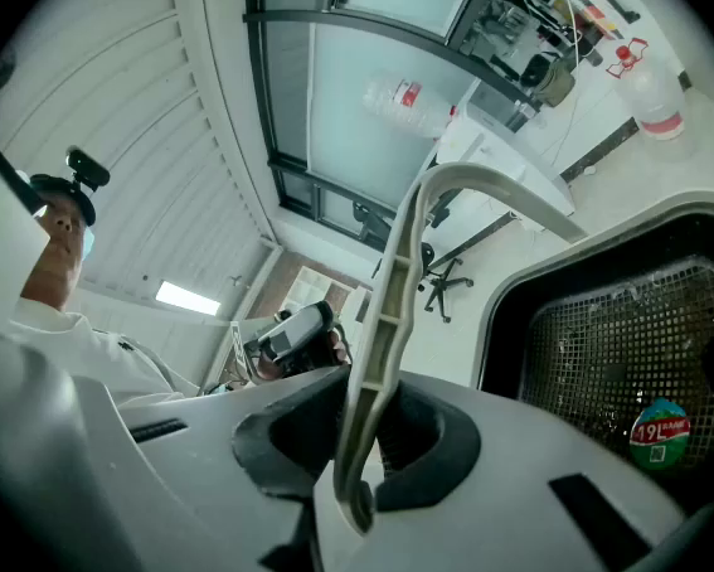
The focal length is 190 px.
- Is the handle at 394,272 out past 20cm from the camera? True or false?
- false
- point 456,294 vs point 207,343, which is further away
- point 207,343
